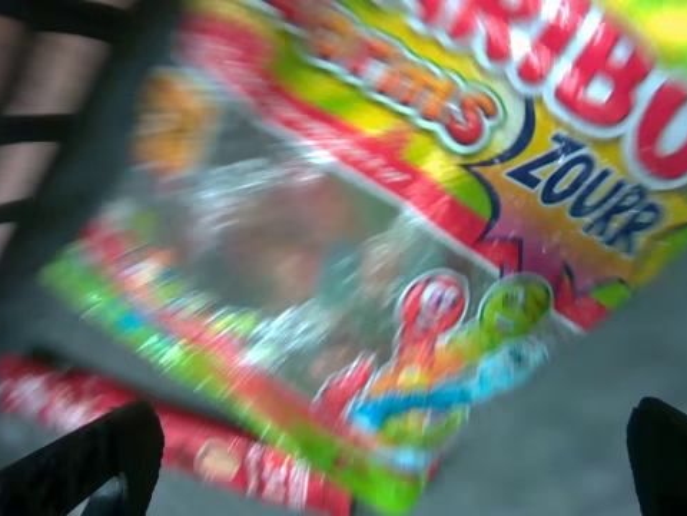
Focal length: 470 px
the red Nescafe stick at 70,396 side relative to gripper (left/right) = Left.
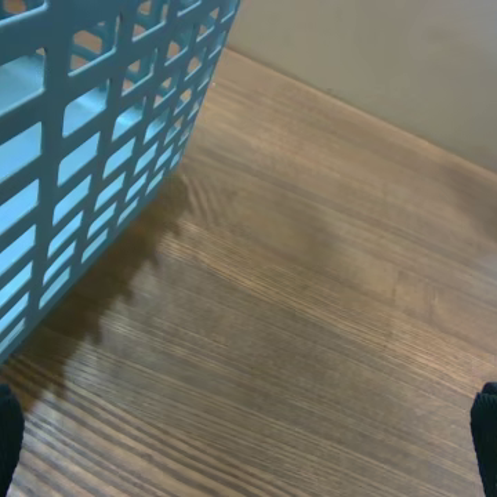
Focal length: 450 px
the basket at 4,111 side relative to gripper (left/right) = Left.
